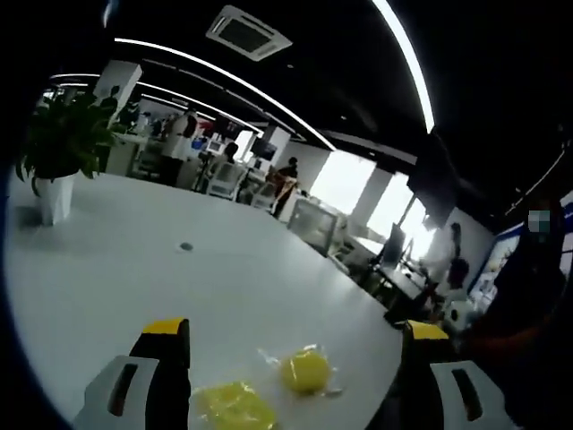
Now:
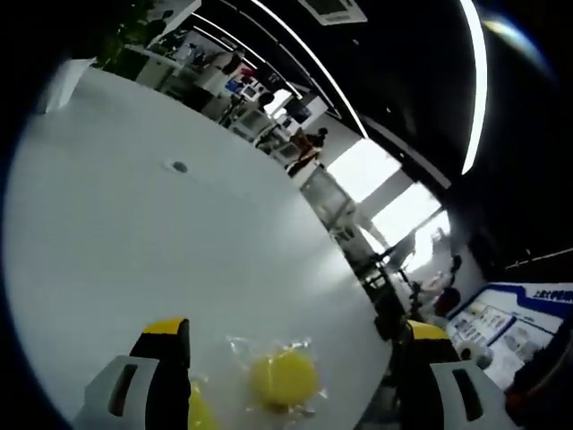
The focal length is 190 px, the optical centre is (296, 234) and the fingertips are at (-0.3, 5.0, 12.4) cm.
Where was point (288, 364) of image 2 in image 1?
[305, 361]
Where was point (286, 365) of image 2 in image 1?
[303, 361]
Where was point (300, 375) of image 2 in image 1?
[316, 367]
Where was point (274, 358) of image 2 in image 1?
[294, 358]
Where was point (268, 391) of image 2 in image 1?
[294, 382]
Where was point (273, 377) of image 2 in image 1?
[296, 371]
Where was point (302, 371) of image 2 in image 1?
[317, 364]
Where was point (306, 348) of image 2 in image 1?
[316, 349]
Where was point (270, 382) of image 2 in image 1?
[295, 375]
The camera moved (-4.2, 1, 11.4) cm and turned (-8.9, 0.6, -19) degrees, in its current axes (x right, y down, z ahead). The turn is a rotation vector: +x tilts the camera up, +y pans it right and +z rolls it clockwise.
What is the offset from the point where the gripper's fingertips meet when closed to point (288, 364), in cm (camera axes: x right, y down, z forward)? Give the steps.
In image 1: (305, 361)
Lens distortion: too large to triangulate
Depth ≈ 18.3 cm
Right of the camera ≈ -0.9 cm
Down from the camera ≈ 15.1 cm
Offset = (right, down, depth) - fingertips = (-0.9, 15.1, 18.3) - (-0.3, 5.0, 12.4) = (-0.6, 10.1, 5.9) cm
If I closed now, would that point be between the fingertips? no
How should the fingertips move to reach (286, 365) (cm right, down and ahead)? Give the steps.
In image 1: (303, 361)
Lens distortion: too large to triangulate
Depth ≈ 18.1 cm
Right of the camera ≈ -1.2 cm
Down from the camera ≈ 15.1 cm
Offset = (right, down, depth) - fingertips = (-1.2, 15.1, 18.1) - (-0.3, 5.0, 12.4) = (-0.9, 10.1, 5.7) cm
If I closed now, would that point be between the fingertips? no
